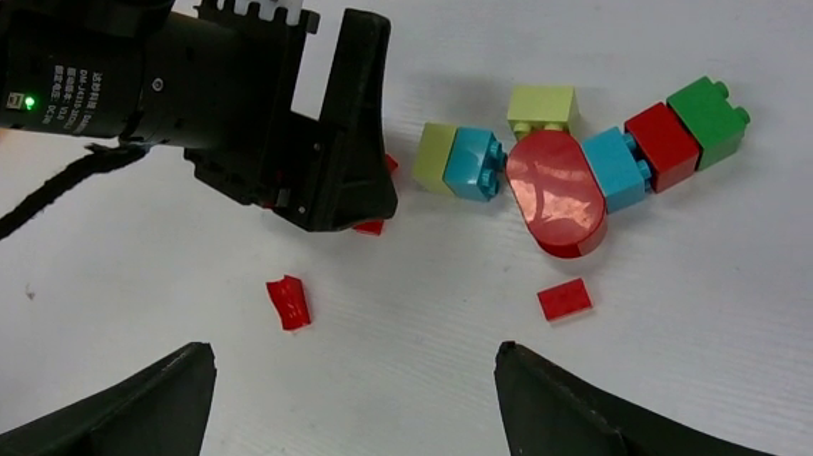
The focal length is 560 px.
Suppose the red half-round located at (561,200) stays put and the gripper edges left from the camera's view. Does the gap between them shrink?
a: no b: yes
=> a
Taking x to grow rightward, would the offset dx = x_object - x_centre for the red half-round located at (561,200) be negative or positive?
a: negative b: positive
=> b
